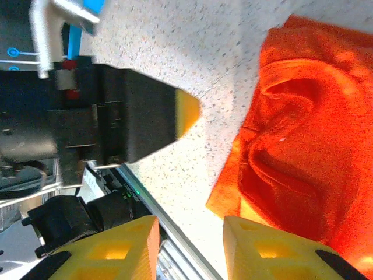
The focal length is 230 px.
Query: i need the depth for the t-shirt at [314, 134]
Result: Estimated at 0.175 m.
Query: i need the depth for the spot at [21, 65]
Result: Estimated at 0.435 m.
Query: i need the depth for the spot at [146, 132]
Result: Estimated at 0.144 m.
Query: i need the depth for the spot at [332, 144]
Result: Estimated at 0.169 m.
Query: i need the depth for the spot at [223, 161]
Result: Estimated at 0.262 m.
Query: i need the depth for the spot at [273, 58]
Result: Estimated at 0.144 m.
